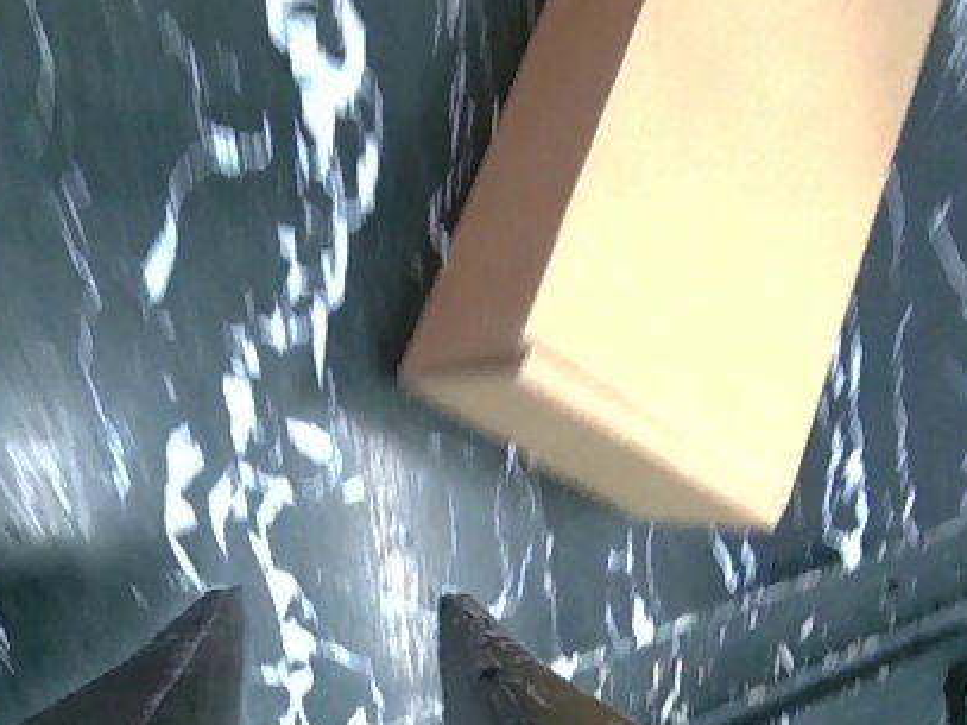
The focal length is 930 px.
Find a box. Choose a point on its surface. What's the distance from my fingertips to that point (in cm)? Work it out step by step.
Where the fingertips would meet: at (338, 616), depth ≈ 14.9 cm
Box: at (640, 298), depth ≈ 20.9 cm
Forward = object depth - fingertip depth = 20.9 - 14.9 = 6.0 cm
Right of the fingertips ≈ 6.8 cm
Down from the fingertips ≈ -6.4 cm
Total distance = √(forward² + right² + down²) = √(6.0² + 6.8² + (-6.4)²) = 11.1 cm
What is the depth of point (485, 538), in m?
0.252
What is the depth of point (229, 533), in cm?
21.7
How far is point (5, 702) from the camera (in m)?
0.194
